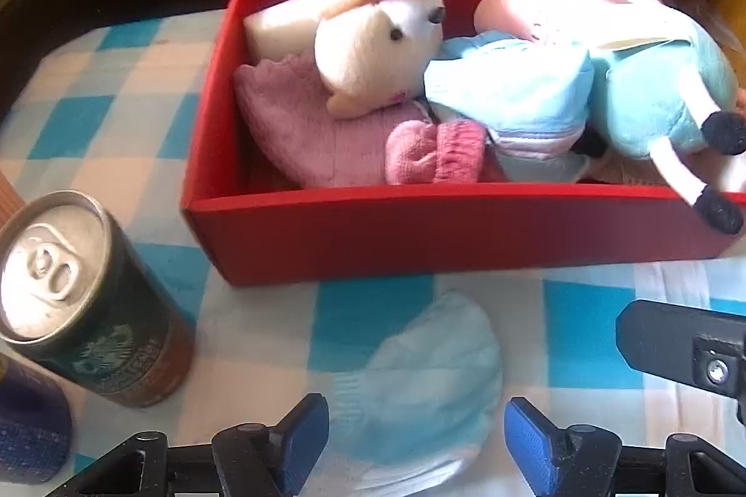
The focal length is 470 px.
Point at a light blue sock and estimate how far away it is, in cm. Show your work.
Pixel: (420, 407)
Endpoints: (358, 367), (447, 480)
Size in the image = sqrt((447 - 358)^2 + (480 - 367)^2) = 144 px
Physical size ≈ 5.8 cm
Depth = focal length * physical size / size in the image = 470 * 5.8 / 144 = 18.9 cm
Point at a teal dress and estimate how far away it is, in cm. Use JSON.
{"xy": [639, 82], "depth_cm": 16.1}
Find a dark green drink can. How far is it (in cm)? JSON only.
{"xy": [82, 302], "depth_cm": 10.8}
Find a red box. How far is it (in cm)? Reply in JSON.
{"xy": [451, 240], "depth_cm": 19.6}
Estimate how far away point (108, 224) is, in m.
0.118
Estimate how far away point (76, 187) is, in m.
0.219
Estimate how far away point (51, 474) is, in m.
0.155
